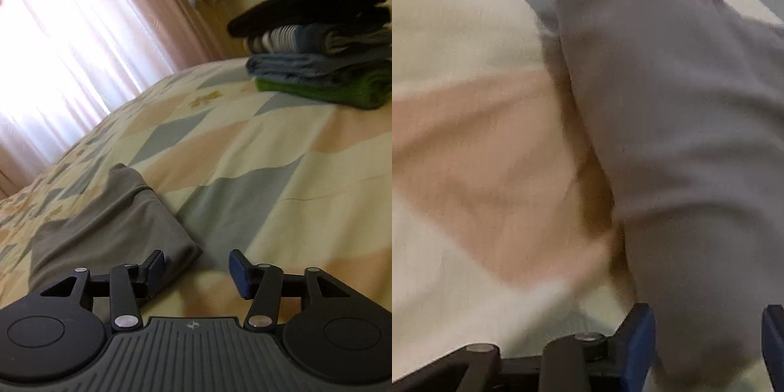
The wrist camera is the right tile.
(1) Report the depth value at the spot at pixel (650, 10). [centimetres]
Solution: Around 22.4 centimetres.
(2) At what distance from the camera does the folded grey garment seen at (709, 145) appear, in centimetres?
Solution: Around 20.6 centimetres.
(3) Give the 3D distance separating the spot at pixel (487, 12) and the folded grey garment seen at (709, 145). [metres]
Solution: Around 0.115 metres.
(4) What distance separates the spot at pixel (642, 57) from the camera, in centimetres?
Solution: Around 21.4 centimetres.
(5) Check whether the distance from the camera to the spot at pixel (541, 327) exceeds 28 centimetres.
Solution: No.
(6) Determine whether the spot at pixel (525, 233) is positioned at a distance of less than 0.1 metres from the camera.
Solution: No.
